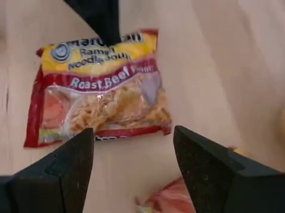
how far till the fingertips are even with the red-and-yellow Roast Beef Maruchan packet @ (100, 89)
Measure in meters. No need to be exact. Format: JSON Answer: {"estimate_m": 0.10}
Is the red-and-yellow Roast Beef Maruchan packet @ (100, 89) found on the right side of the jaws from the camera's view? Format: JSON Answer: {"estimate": false}
